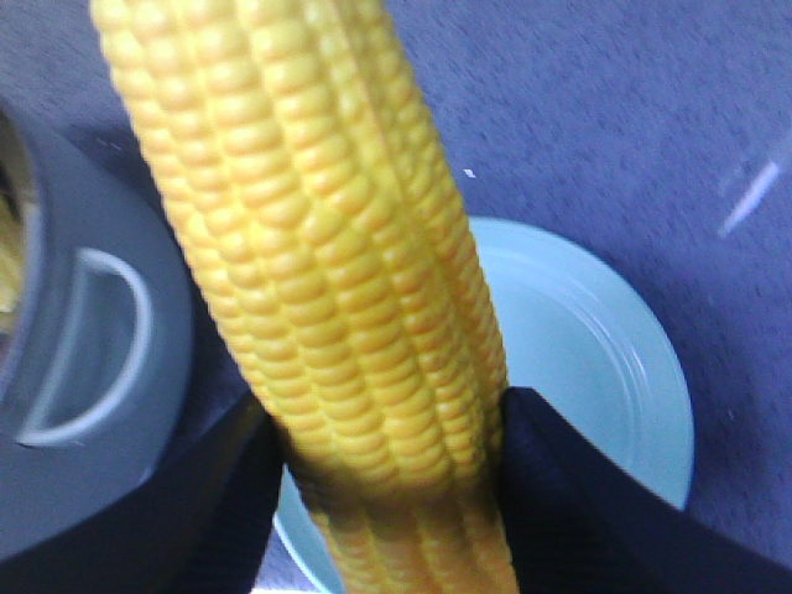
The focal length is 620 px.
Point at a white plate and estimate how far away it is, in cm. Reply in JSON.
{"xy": [587, 343], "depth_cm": 30.6}
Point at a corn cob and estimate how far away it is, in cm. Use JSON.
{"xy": [290, 142], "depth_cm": 8.5}
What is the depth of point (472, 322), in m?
0.109
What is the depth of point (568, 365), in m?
0.306
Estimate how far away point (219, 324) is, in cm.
10.3
